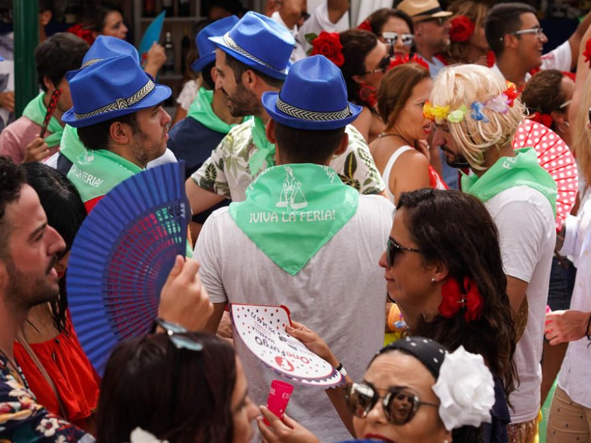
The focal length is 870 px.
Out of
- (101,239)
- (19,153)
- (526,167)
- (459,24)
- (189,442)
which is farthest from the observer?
(459,24)

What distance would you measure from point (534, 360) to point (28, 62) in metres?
3.44

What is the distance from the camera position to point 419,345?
183cm

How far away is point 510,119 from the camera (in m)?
3.00

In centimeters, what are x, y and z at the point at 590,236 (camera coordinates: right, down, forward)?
(112, 6, 333)

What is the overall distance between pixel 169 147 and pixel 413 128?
4.50 feet

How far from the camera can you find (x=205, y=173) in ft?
11.9

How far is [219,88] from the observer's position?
400cm

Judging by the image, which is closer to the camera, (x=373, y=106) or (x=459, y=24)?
(x=373, y=106)

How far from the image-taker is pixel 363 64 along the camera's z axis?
4.74 metres

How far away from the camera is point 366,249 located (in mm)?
2479

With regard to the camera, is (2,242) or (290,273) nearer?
(2,242)

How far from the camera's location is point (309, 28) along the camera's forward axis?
6.27m

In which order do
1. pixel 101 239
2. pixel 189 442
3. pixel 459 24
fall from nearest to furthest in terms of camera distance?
1. pixel 189 442
2. pixel 101 239
3. pixel 459 24

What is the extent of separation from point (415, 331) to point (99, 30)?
471 cm

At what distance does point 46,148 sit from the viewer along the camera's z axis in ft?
13.9

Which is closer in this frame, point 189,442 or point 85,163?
point 189,442

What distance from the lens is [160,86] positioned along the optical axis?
10.8ft

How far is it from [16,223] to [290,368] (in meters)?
0.70

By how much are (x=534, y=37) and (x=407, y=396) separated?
4579mm

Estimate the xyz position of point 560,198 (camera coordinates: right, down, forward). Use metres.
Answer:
(1.03, -0.09, 3.42)

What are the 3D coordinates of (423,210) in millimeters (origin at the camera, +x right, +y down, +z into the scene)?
(335, -28, 2299)

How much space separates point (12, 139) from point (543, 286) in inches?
117
